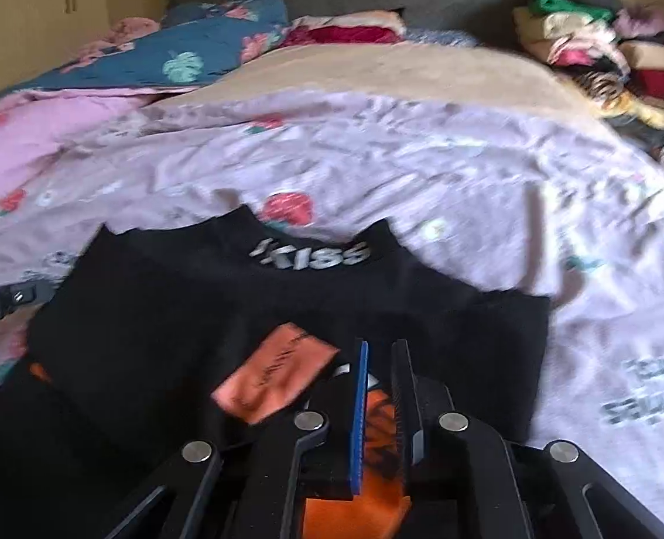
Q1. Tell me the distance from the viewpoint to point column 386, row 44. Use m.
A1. About 1.269 meters.

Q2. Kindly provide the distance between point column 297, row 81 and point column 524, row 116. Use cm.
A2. About 56.7 centimeters.

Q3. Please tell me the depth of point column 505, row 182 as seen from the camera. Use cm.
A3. About 37.3 centimeters.

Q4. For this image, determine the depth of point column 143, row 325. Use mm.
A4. About 228 millimeters.

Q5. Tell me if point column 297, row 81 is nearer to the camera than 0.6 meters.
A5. No.

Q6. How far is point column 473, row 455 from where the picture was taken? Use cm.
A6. About 6.1 centimeters.

